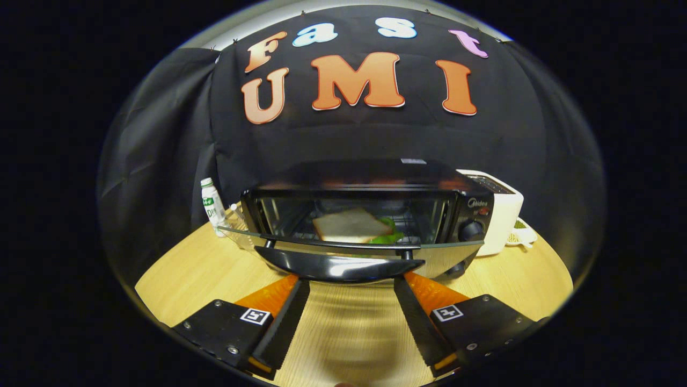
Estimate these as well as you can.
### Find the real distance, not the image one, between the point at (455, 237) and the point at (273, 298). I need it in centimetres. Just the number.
19.4

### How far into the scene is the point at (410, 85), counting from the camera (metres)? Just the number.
0.471

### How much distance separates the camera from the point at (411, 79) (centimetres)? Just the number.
45.8

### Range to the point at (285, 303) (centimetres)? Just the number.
8.6

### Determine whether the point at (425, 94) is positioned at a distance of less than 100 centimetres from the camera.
Yes.

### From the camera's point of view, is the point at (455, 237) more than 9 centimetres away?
Yes.

